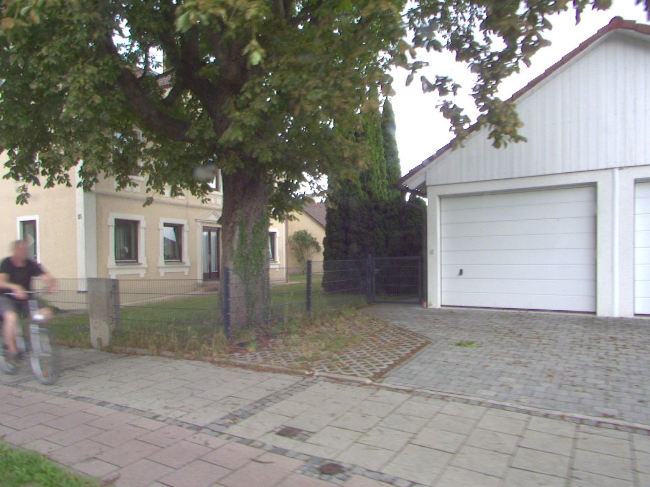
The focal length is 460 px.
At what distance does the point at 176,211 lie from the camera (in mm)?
16523

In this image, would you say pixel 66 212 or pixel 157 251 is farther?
pixel 157 251

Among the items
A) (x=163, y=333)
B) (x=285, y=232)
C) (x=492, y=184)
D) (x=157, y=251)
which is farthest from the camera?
(x=285, y=232)

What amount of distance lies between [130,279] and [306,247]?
1582cm

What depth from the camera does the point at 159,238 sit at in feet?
52.1

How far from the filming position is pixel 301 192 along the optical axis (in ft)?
27.7

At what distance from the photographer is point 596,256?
8252 mm

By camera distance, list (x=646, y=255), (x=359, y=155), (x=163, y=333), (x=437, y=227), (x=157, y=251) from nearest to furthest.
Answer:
(x=359, y=155), (x=163, y=333), (x=646, y=255), (x=437, y=227), (x=157, y=251)

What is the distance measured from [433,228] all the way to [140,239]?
33.1 ft

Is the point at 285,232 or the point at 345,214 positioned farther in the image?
the point at 285,232

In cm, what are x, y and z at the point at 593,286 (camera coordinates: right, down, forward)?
(479, 76, 827)

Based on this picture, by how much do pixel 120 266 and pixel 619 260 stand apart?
13205mm

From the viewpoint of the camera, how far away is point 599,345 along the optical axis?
20.3 feet

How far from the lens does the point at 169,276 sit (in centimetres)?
1618

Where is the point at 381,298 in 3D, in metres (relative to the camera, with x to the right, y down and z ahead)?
(1.51, 1.42, 12.29)

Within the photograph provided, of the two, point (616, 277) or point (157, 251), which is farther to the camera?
point (157, 251)

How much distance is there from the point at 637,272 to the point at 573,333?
2053 millimetres

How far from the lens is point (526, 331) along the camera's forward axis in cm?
717

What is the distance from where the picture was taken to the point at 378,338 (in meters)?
6.99

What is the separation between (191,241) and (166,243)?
891 mm

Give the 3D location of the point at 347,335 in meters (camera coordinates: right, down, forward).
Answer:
(0.35, 1.42, 7.29)

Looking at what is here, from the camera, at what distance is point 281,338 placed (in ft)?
23.1

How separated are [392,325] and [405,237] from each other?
5.88m
